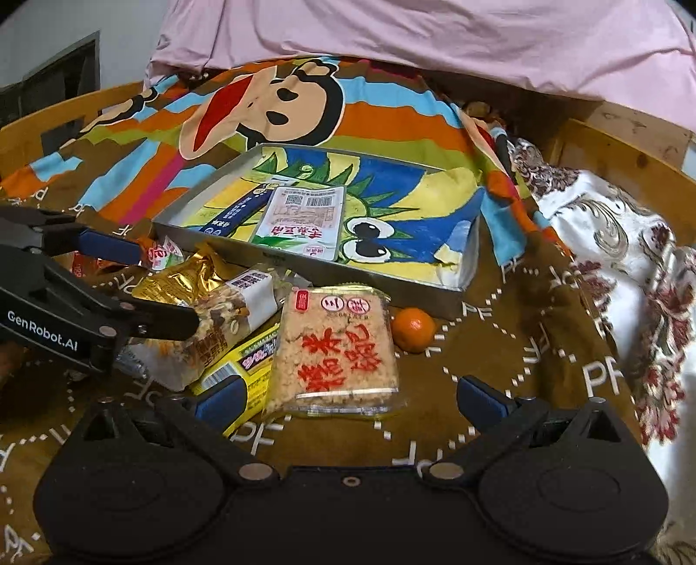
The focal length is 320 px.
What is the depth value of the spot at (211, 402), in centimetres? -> Around 9.7 cm.
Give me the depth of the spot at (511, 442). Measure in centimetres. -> The camera is 6.4 cm from the spot at (511, 442).
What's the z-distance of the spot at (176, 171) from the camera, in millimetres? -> Approximately 431 mm.
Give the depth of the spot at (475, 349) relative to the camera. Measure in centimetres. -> Around 23.8 cm.
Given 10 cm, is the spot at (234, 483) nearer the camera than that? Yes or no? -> yes
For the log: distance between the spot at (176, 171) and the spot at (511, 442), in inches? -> It comes to 21.2 in.
